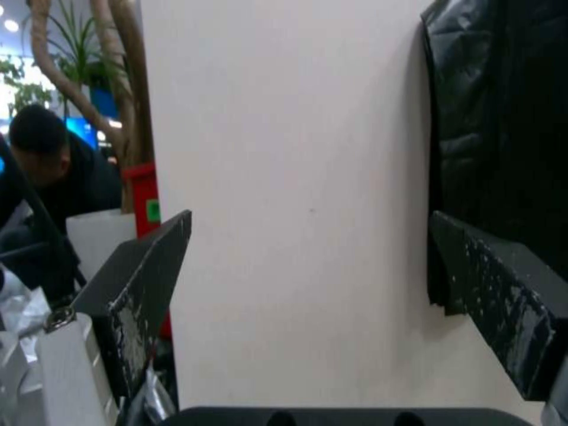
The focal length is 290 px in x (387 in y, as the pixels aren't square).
the spot at pixel (146, 55) depth from viewpoint	19.6 inches
closest to lens, the spot at pixel (90, 247) or the spot at pixel (493, 59)	The spot at pixel (493, 59)
the spot at pixel (268, 234)-the spot at pixel (120, 103) closer to camera	The spot at pixel (268, 234)
the spot at pixel (399, 154) range from camera	16.9 inches
distance between the spot at pixel (146, 55) and the spot at pixel (90, 247)	19.3 inches
the spot at pixel (120, 103)–the spot at pixel (399, 154) distance	33.9 inches
